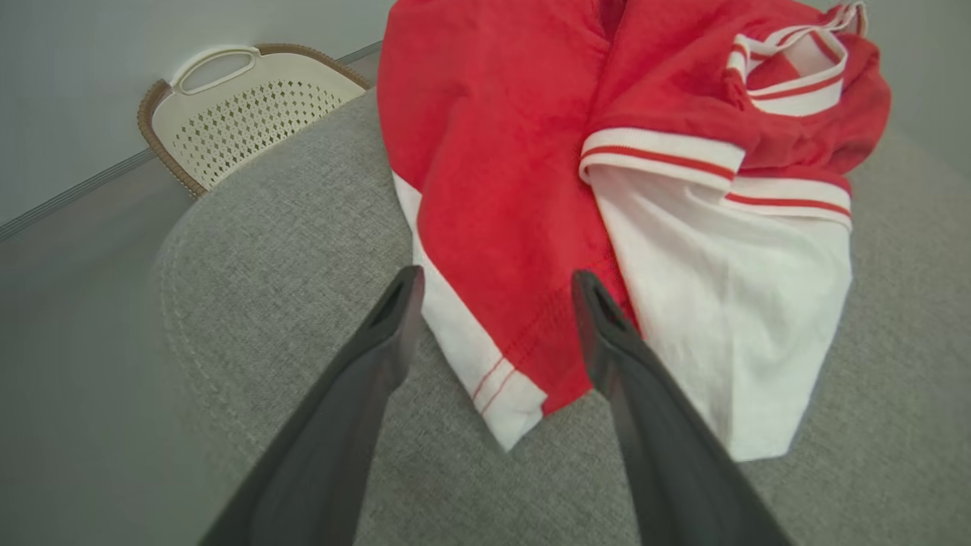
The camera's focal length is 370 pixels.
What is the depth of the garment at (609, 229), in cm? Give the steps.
Actual size ≈ 18.0 cm
Edge pixels: (412, 229), (849, 229)
Size in the image = 849 - 412 = 437 px
Depth = focal length × actual size / size in the image = 370 × 18.0 / 437 = 15.2 cm
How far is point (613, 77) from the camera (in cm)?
17.7
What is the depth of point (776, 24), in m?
0.185
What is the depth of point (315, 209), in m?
0.163
